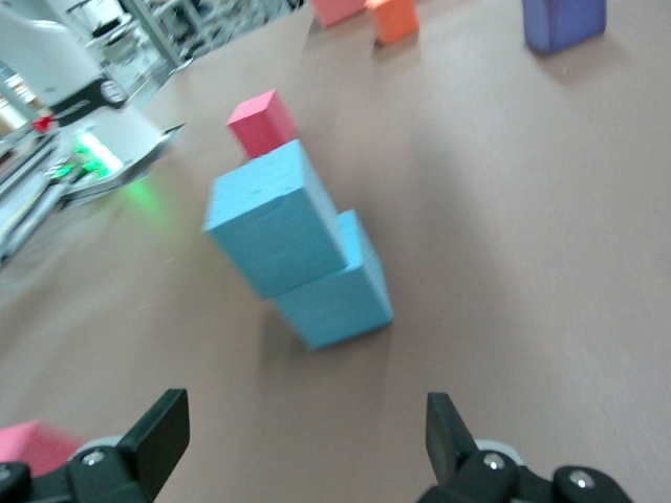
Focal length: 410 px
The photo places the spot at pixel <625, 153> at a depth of 11.7 inches.
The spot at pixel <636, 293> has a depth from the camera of 8.8 inches.
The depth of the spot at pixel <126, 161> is 28.4 inches.
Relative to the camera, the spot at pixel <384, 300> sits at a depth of 10.6 inches.
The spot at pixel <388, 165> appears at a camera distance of 16.4 inches.
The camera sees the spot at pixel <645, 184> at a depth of 10.7 inches.
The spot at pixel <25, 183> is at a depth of 31.8 inches.
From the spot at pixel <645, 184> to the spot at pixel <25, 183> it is 39.2 inches.
